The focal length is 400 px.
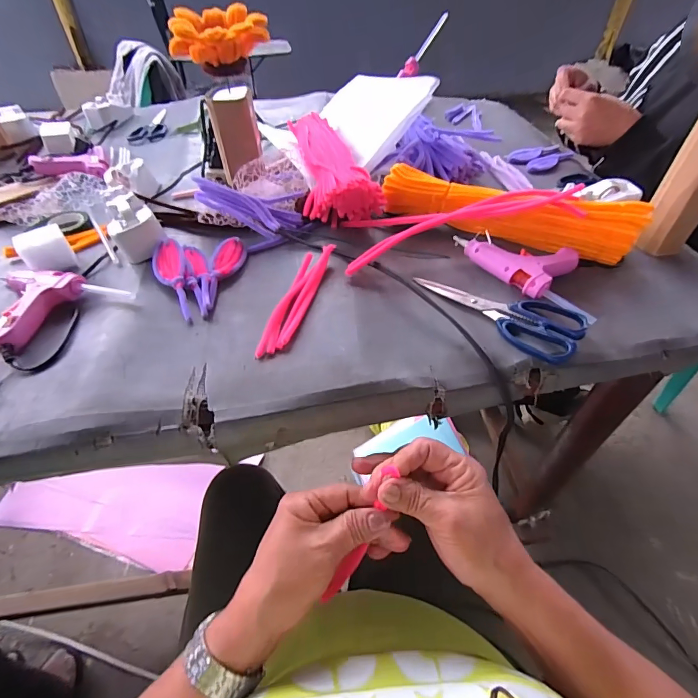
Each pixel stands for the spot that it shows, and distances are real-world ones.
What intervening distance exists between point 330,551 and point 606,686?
0.690 feet

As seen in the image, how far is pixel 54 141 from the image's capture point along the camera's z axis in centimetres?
72.1

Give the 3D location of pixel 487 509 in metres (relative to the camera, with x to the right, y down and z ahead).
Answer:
(0.103, 0.118, 0.295)

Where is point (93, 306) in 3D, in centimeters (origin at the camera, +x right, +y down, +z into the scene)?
(-28.1, -4.7, 43.7)

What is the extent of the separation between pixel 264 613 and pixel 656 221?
0.587 m

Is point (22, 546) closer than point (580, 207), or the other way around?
point (580, 207)

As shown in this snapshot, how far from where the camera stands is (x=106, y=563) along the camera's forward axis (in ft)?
3.173

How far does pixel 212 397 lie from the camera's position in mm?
347

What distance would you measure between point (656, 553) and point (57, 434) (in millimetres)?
1242

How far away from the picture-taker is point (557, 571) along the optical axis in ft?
3.150

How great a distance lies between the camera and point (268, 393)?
13.75 inches

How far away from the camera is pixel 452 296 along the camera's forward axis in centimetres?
43.5

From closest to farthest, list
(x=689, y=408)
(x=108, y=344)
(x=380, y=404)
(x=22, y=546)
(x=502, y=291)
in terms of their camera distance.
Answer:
1. (x=380, y=404)
2. (x=108, y=344)
3. (x=502, y=291)
4. (x=22, y=546)
5. (x=689, y=408)

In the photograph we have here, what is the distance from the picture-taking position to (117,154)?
0.729 meters

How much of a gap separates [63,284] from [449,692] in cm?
50.6

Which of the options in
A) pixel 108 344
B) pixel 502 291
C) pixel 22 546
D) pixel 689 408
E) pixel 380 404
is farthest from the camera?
pixel 689 408

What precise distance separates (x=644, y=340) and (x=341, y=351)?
308 millimetres

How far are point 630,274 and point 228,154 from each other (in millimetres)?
537

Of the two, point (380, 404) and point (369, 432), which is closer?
point (380, 404)

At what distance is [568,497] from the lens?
1.049 meters

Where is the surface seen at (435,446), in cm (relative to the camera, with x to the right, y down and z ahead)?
(6.8, 7.6, 31.2)

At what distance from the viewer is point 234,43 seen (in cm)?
43.9

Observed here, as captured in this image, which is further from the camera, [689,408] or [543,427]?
[689,408]
